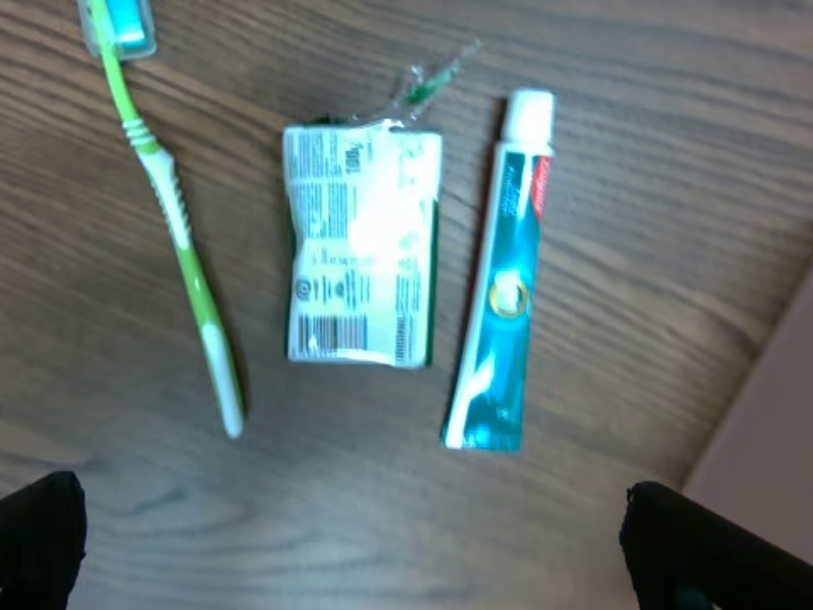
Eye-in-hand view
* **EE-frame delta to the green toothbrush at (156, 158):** 3 in left, then 1 in up, then 5 in forward
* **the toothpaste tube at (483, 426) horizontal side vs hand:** right
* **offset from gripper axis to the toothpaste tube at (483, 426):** 2 in right, then 3 in down
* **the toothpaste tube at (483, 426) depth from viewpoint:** 9 in
